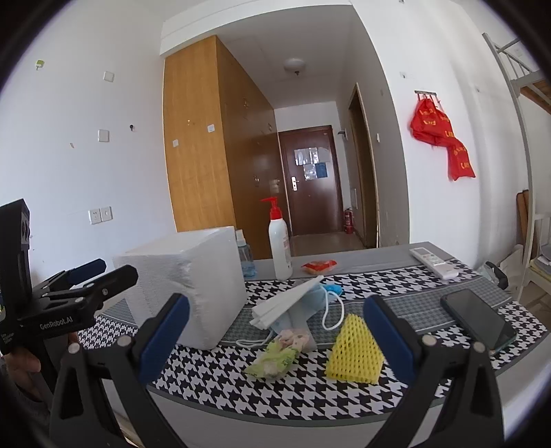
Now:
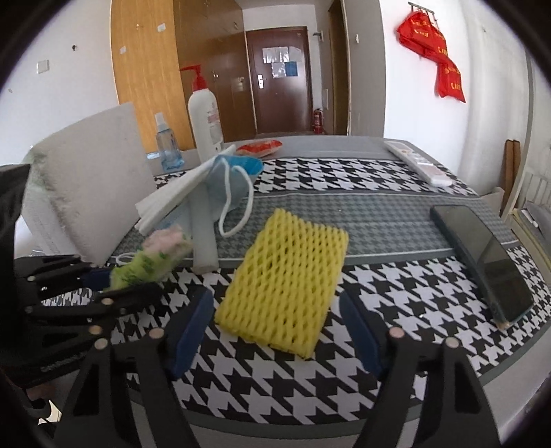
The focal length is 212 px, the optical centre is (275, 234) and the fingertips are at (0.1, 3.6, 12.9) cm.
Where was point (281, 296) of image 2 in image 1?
[359, 357]
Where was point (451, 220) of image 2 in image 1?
[455, 302]
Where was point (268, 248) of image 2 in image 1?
[348, 335]
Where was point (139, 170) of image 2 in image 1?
[238, 278]
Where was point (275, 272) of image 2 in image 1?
[353, 347]
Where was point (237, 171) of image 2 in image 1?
[331, 294]
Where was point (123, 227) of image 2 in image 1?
[230, 320]
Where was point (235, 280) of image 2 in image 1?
[333, 352]
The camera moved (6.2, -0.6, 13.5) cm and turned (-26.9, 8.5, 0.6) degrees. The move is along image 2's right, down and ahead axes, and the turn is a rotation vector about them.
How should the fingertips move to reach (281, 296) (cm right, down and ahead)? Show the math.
Match in image 1: (359, 357)
Lens distortion: too large to triangulate
Depth ≈ 13.0 cm
Right of the camera = (x - centre x) · depth / focal length = (281 - 275) · 13.0 / 212 = 0.4 cm
Down from the camera = (y - centre y) · depth / focal length = (296 - 234) · 13.0 / 212 = 3.8 cm
Offset = (right, down, depth) - fingertips = (0.4, 3.8, 13.0) - (0.1, 3.6, 12.9) = (0.3, 0.2, 0.1) cm
Between the fingers? yes
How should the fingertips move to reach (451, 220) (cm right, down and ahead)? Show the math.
Match in image 1: (455, 302)
Lens distortion: too large to triangulate
Depth ≈ 17.0 cm
Right of the camera ≈ 19.2 cm
Down from the camera ≈ -1.5 cm
Offset = (right, down, depth) - fingertips = (19.2, -1.5, 17.0) - (0.1, 3.6, 12.9) = (19.1, -5.1, 4.1) cm
Between the fingers? no
